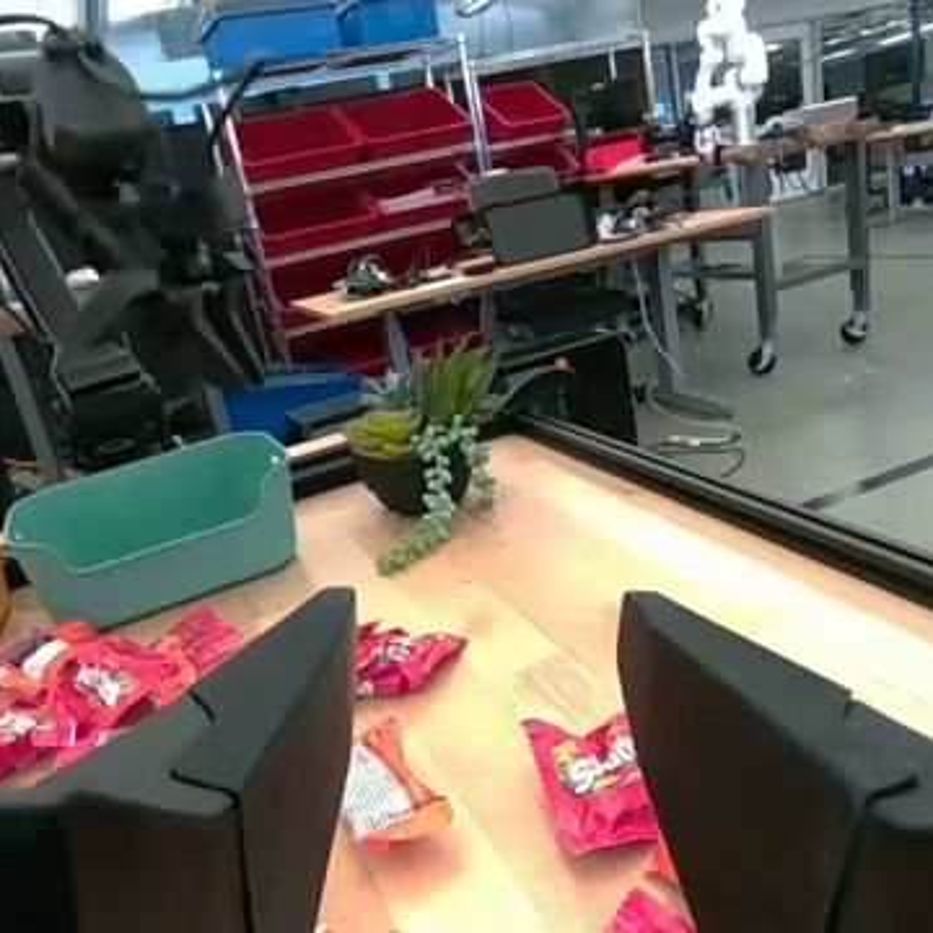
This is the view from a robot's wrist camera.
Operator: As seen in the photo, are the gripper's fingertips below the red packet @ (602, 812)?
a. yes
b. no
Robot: b.
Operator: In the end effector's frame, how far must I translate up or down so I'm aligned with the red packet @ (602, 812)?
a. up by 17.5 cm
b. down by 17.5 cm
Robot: b.
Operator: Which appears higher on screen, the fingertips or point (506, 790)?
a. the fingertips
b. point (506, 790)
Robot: a.
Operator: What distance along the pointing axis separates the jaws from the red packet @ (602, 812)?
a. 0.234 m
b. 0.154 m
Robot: b.
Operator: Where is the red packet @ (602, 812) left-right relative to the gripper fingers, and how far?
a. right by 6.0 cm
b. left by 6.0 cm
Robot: a.
